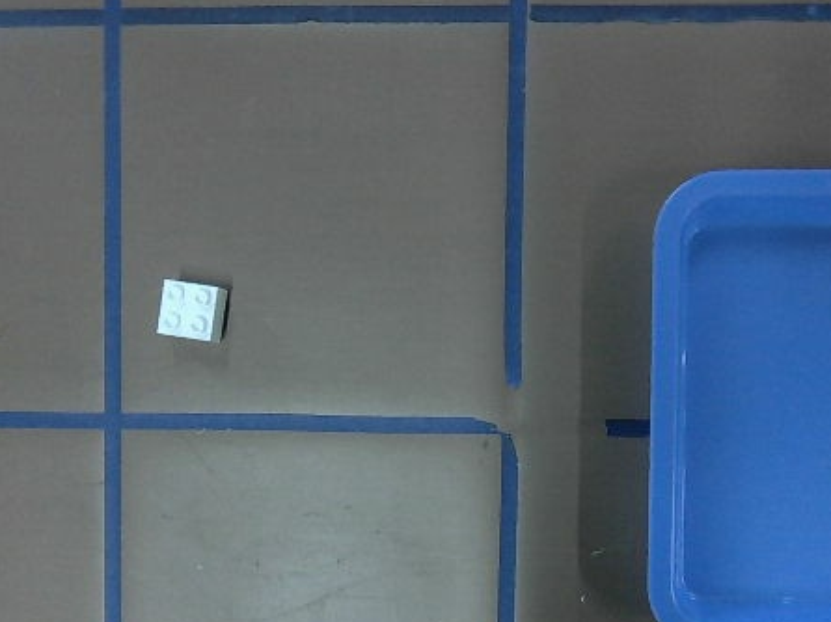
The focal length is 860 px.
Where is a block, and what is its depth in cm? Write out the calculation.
Location: (190, 306)
Endpoints: (161, 306), (224, 316)
Apparent size = sqrt((224 - 161)^2 + (316 - 306)^2) = 64 px
Real size ≈ 3.8 cm
Distance from the camera = focal length * real size / apparent size = 860 * 3.8 / 64 = 51.1 cm
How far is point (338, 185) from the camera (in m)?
0.512
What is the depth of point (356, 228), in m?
0.512
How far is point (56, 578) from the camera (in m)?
0.531
